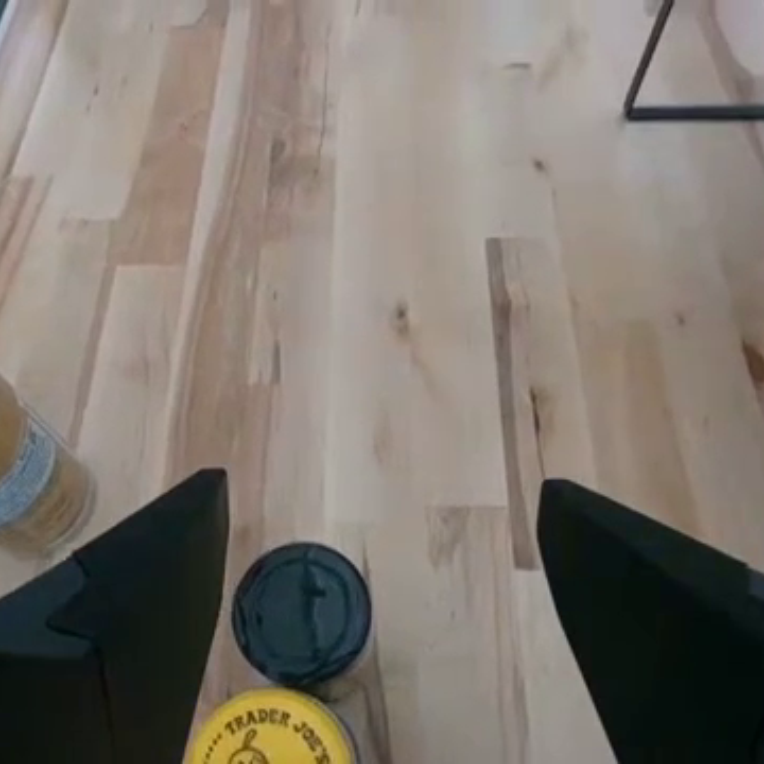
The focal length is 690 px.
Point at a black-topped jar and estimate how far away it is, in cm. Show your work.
Position in the image: (304, 601)
Endpoints: (281, 685), (322, 546)
Size in pixels = √((322 − 281)² + (685 − 546)²) = 145 px
Physical size ≈ 4.4 cm
Distance from the camera = focal length × physical size / size in pixels = 690 × 4.4 / 145 = 20.9 cm
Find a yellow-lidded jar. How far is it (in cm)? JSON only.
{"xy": [270, 728], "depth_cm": 19.8}
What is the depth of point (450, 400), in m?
0.363
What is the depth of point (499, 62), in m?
0.482
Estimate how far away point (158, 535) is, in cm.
8.0
